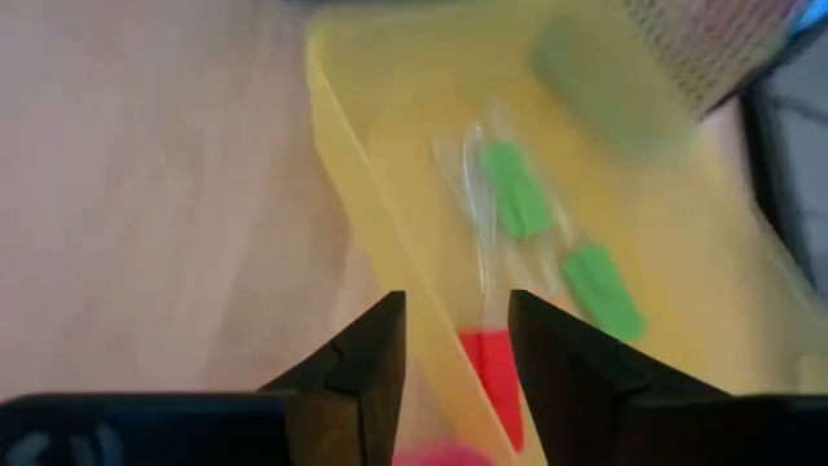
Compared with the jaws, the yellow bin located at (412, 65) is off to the left.
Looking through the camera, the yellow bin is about 0.221 m away.
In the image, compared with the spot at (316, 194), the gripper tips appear lower.
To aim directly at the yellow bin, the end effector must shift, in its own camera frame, up.
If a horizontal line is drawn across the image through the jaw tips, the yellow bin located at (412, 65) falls above it.
